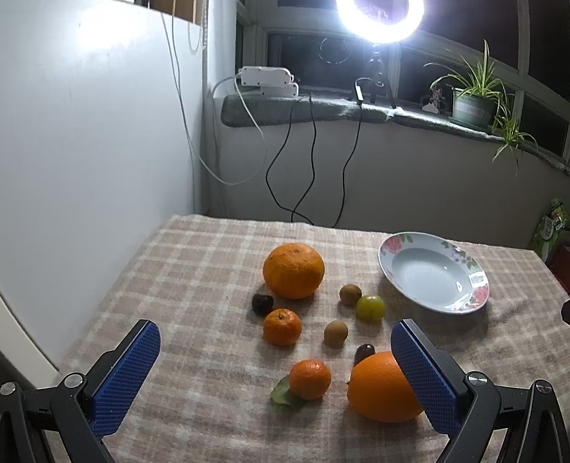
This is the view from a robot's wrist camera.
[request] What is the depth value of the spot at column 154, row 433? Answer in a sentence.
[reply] Relative to the camera, the spot at column 154, row 433 sits at a depth of 0.169 m.
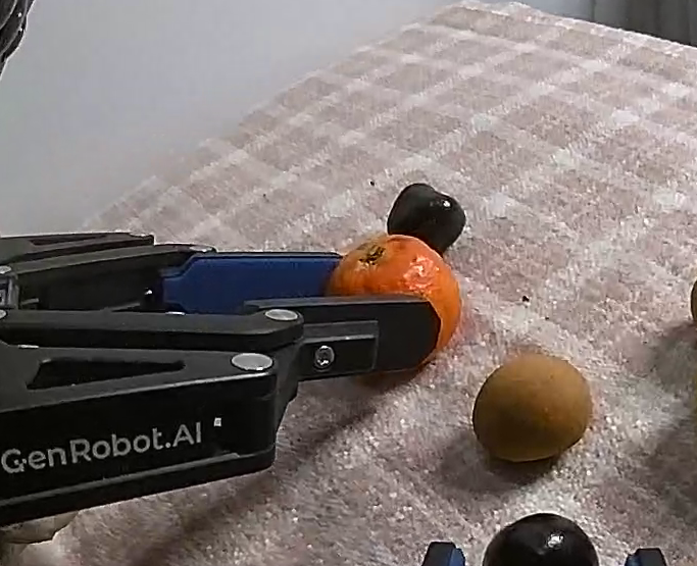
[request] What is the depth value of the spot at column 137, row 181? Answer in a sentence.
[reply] Relative to the camera, the spot at column 137, row 181 sits at a depth of 0.378 m.
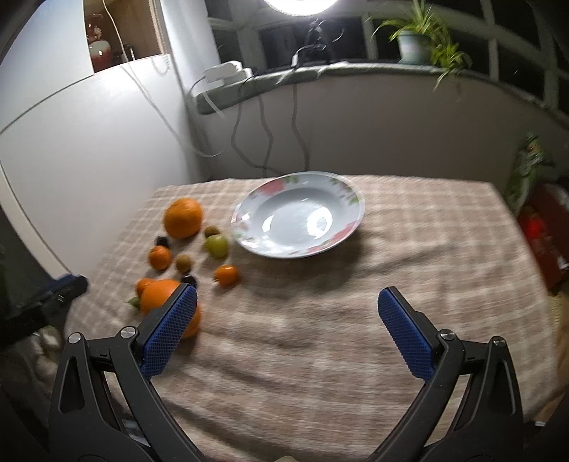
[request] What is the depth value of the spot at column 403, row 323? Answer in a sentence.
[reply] Relative to the camera, the spot at column 403, row 323 sits at a depth of 0.078 m.
